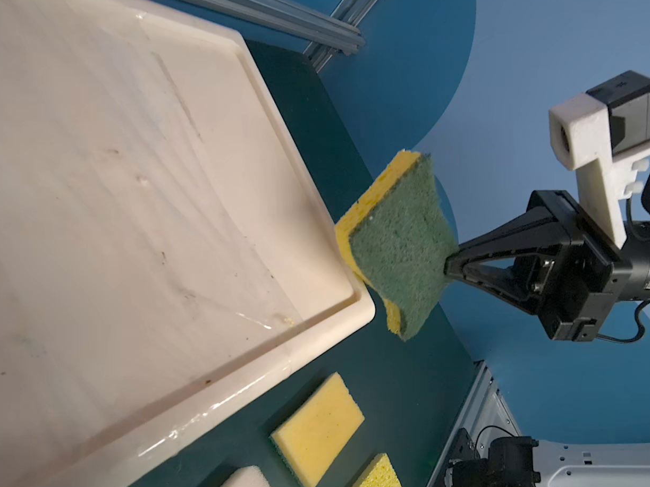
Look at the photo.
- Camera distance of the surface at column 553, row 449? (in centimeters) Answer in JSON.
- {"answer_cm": 43.0}
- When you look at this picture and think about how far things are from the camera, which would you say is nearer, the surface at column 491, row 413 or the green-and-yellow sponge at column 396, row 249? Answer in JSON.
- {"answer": "green-and-yellow sponge at column 396, row 249"}
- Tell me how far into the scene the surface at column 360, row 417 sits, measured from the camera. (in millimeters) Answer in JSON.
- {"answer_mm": 428}
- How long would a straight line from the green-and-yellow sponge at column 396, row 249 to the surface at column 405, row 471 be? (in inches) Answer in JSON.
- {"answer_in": 15.5}
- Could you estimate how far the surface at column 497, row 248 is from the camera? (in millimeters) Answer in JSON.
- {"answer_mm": 239}
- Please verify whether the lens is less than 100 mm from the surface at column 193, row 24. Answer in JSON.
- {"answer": false}
